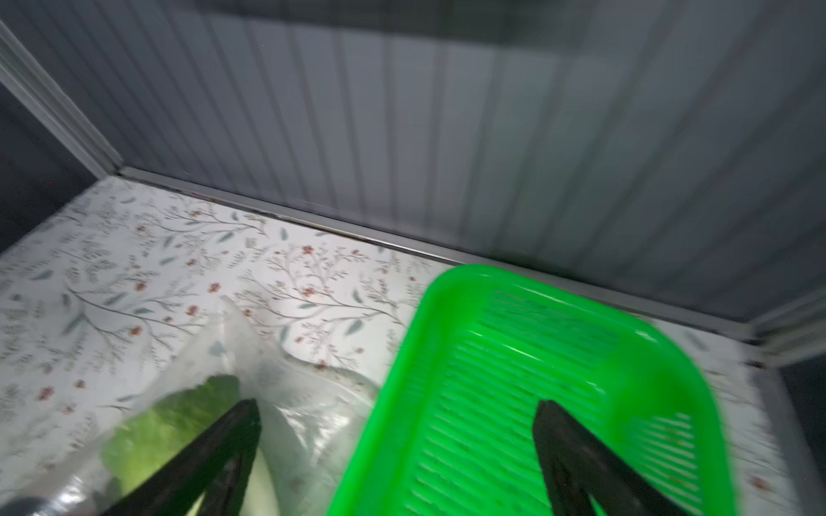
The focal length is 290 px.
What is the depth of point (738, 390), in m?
0.339
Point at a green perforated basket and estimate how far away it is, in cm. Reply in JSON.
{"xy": [509, 342], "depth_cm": 36.5}
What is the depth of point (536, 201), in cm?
37.1
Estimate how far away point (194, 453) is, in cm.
7.0
